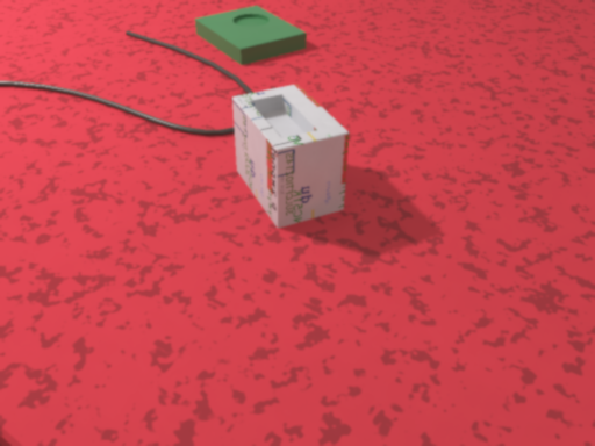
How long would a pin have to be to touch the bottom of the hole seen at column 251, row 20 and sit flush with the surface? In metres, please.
0.004
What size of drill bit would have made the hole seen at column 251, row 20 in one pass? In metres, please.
0.032
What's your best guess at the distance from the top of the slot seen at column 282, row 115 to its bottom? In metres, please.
0.009
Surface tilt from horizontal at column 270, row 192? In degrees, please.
90
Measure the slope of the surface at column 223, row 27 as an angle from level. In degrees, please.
0
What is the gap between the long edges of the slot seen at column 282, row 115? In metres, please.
0.020
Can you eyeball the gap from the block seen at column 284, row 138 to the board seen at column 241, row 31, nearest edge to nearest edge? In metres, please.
0.144
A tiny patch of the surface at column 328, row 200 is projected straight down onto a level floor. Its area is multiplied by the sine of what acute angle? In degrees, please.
0
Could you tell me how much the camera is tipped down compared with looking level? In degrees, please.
39
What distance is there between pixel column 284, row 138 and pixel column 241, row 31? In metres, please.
0.241
